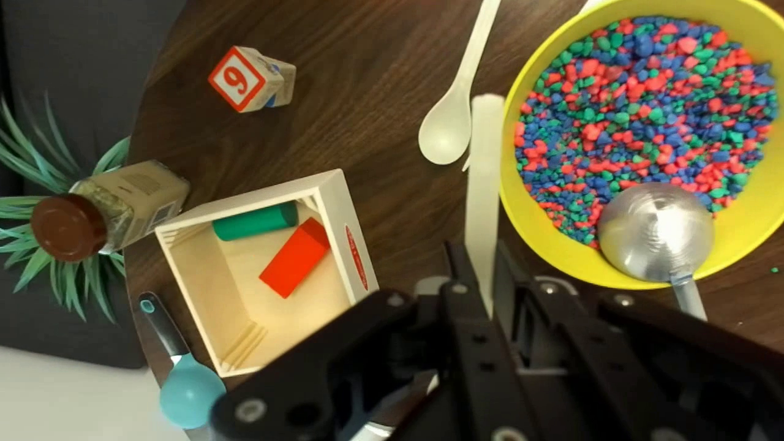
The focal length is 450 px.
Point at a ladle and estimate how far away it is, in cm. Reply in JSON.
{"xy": [655, 233], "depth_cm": 27.4}
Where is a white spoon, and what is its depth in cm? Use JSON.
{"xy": [484, 184], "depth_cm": 16.1}
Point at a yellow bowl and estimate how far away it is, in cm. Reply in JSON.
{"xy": [566, 251], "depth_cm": 30.0}
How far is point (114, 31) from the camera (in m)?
0.97
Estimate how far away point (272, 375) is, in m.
0.09
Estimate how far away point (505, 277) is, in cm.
14.9
